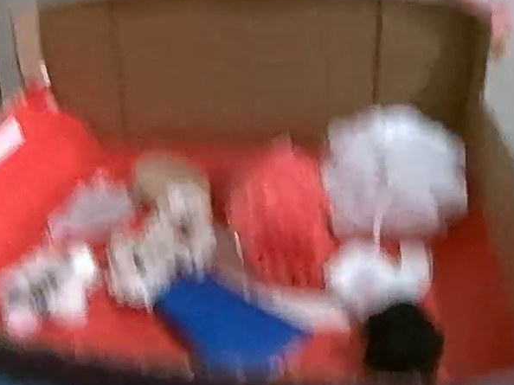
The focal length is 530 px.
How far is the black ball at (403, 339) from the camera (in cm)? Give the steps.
True size ~ 3.5 cm
Opposite edges: (361, 335), (443, 344)
Size in the image = sqrt((443 - 361)**2 + (344 - 335)**2) = 82 px
Distance = focal length * true size / size in the image = 530 * 3.5 / 82 = 22.6 cm
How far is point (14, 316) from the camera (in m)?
0.243
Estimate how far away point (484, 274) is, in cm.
27.2
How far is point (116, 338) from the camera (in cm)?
24.9
